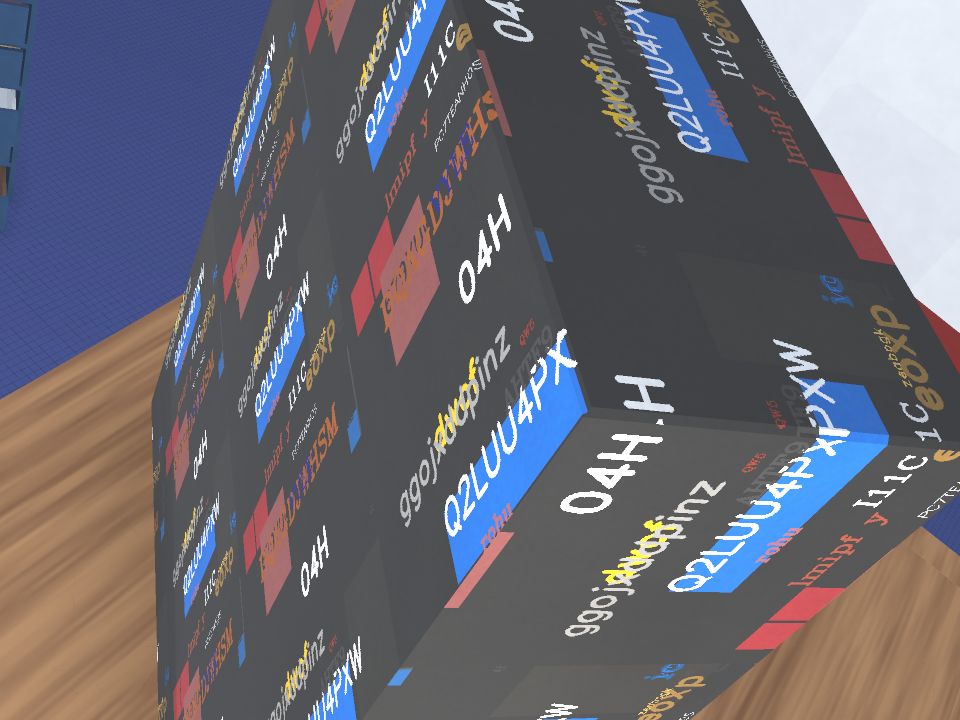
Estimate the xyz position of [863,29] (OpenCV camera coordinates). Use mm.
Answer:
(907, -782, 2691)

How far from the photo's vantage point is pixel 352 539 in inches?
6.84

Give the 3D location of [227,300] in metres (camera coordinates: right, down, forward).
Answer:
(-0.061, -0.014, 0.275)

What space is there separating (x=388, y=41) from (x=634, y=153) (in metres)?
0.054

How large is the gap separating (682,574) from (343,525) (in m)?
0.057

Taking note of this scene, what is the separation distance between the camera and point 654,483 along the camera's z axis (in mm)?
127

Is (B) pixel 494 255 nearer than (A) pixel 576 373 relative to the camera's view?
No

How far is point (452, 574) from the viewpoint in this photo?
0.139 metres

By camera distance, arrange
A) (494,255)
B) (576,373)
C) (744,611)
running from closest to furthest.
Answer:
(576,373) < (494,255) < (744,611)

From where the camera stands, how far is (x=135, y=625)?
12.47 inches

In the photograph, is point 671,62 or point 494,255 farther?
point 671,62

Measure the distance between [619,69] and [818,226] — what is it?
3.6 centimetres

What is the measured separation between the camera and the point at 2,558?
31.4cm

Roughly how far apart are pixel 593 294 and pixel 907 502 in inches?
2.01

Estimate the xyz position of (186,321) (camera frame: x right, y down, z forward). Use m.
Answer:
(-0.083, -0.011, 0.323)

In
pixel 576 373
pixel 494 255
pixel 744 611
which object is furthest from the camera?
pixel 744 611

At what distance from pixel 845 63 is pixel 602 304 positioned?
2.855 metres

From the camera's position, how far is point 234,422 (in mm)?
255

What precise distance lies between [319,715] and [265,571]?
0.145ft

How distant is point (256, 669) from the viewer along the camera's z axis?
21.7cm

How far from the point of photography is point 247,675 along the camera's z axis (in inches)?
8.76

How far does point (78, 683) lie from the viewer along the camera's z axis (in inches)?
11.82
